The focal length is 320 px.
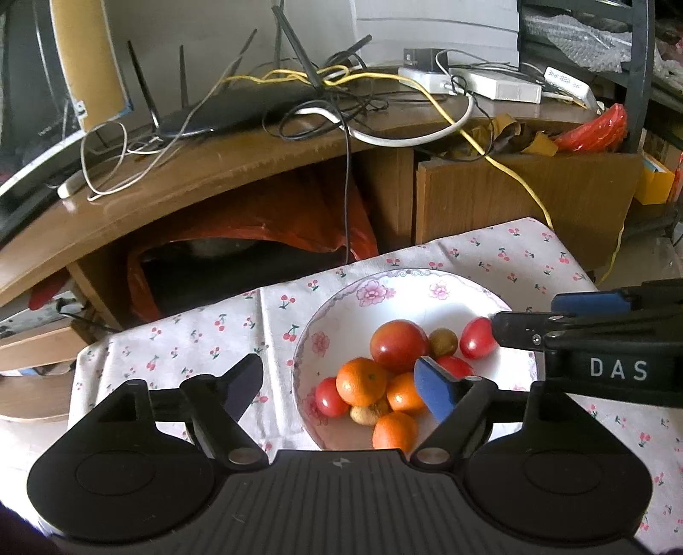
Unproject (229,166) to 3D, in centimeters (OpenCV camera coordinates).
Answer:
(-10.3, -11.2, 26.9)

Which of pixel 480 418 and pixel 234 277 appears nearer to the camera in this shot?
pixel 480 418

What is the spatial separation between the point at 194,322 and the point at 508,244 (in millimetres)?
343

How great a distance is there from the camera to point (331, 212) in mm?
452

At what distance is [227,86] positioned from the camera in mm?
435

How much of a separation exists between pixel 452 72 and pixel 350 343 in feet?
1.651

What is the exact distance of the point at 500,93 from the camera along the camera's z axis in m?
0.370

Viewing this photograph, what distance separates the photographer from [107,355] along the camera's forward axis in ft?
0.932

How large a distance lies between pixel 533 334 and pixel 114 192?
1.353 ft

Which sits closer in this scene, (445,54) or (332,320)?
(332,320)

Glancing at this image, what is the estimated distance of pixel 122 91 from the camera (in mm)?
311

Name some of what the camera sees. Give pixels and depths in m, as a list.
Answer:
- small brownish round fruit (443, 343): 0.225 m
- large round red tomato (399, 345): 0.215 m
- round orange mandarin (361, 381): 0.193 m
- white floral-rimmed porcelain bowl (427, 284): 0.266 m

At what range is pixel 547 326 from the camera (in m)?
0.118

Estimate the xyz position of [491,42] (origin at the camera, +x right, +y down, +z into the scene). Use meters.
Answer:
(0.331, -0.537, 0.486)

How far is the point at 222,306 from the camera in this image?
30.9cm

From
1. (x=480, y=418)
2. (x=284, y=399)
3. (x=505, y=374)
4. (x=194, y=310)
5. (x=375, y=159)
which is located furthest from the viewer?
(x=375, y=159)

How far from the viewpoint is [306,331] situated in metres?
0.244

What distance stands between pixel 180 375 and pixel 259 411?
9.0 centimetres
